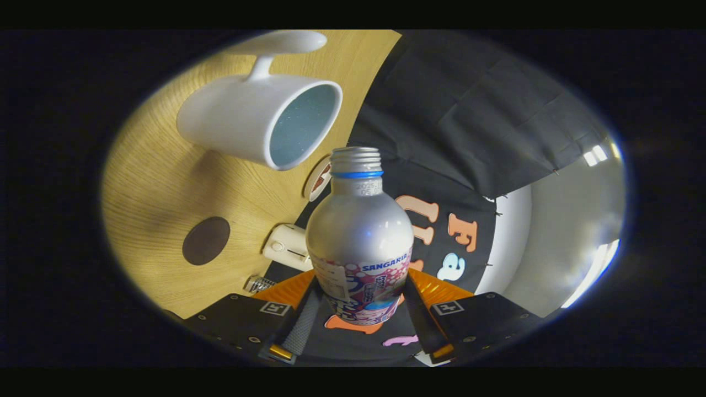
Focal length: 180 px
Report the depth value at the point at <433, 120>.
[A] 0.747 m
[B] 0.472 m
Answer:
A
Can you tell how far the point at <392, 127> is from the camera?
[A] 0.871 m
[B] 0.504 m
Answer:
A
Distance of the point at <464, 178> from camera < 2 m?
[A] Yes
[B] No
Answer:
A
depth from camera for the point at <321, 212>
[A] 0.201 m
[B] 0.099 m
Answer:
B
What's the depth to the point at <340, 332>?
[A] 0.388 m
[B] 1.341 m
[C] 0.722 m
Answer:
C
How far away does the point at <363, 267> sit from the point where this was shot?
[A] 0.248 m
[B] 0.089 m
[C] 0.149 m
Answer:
B
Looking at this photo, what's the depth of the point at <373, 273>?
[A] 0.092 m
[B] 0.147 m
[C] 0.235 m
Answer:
A
